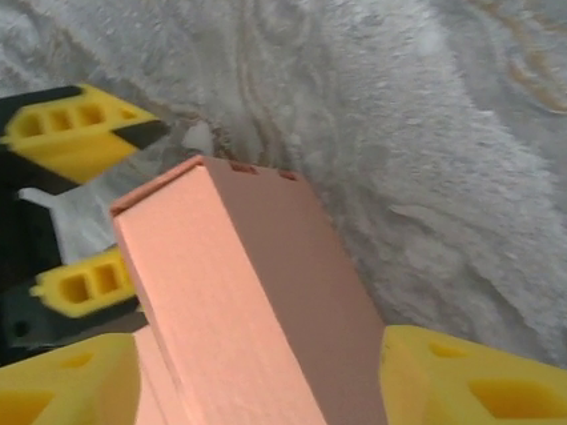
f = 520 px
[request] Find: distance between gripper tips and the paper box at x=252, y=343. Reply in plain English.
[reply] Straight-line range from the fingertips to the paper box at x=252, y=343: 5.7 cm.
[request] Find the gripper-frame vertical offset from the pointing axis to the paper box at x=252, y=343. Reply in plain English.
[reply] For the arm to point straight at the paper box at x=252, y=343, its up/down shift in the end effector's frame is 3.9 cm down.
